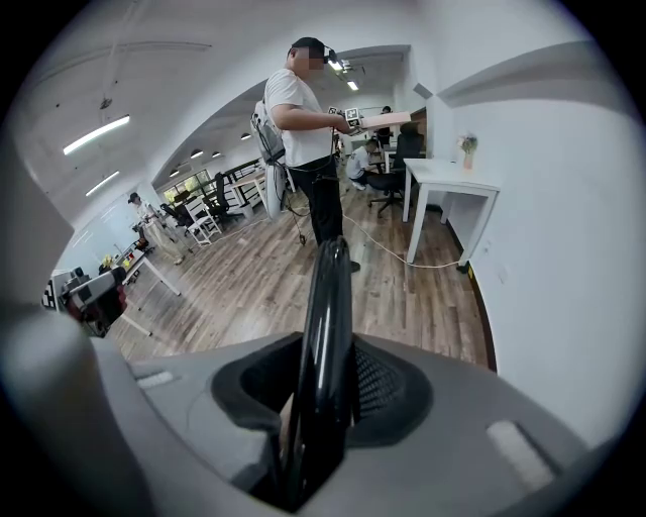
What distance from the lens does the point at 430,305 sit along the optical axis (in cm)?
100.1

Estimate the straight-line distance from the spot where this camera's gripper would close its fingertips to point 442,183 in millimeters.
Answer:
1163

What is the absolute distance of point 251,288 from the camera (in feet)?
5.003

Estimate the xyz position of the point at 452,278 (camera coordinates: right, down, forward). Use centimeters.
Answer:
(112.7, 17.9, 110.5)

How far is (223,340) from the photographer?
3.670 ft

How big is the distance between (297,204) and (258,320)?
7.987 feet

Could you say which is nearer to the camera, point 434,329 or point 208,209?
point 434,329

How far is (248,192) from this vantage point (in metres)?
3.407

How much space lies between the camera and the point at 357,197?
2.697 metres

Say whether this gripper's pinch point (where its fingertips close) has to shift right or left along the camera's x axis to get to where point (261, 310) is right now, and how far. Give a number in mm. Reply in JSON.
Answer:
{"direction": "left", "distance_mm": 565}

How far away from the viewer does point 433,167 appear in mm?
1038

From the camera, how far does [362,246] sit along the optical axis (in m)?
1.642

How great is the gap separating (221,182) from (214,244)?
1.404 m

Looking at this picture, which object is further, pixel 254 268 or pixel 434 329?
pixel 254 268

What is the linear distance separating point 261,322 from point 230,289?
2.277ft

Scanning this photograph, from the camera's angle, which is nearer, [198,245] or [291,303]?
[291,303]

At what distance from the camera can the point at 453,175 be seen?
835 millimetres

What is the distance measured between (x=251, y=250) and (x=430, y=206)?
269.4 cm

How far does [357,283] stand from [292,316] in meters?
0.624

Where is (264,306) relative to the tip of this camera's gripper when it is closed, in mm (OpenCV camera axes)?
(-544, 396, 1211)

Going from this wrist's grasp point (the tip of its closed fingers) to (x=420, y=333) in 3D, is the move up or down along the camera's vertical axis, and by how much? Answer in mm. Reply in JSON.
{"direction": "down", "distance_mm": 467}

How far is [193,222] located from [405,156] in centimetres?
415.5

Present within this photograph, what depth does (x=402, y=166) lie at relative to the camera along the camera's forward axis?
67.43 inches

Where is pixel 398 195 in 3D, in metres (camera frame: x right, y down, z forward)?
(1.155, -0.982, 2.161)

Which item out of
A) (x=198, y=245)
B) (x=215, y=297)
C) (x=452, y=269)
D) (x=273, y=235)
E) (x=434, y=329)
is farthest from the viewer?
(x=198, y=245)

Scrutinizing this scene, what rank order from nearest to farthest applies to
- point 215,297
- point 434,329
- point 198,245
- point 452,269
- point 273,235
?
point 434,329 → point 452,269 → point 215,297 → point 273,235 → point 198,245

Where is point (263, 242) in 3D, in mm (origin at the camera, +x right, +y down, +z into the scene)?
(-898, -222, 2156)
